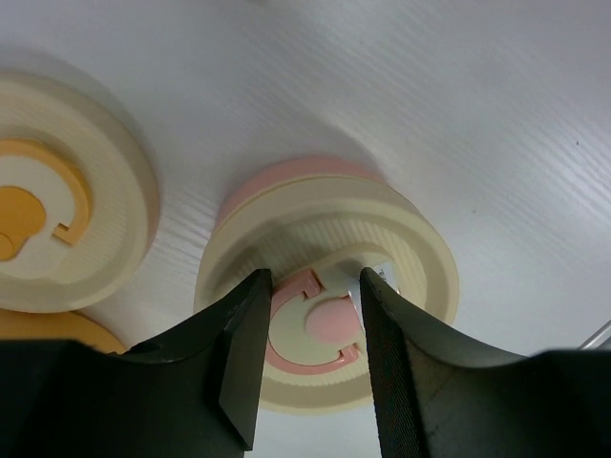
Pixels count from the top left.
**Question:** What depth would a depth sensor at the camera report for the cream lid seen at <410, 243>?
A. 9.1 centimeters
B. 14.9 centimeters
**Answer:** B.

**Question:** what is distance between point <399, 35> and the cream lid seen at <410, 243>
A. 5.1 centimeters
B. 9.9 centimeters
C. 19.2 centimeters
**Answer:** B.

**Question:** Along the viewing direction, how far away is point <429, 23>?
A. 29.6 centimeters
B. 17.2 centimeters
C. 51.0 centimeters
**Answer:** B.

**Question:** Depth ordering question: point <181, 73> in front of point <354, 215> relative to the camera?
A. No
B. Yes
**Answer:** A.

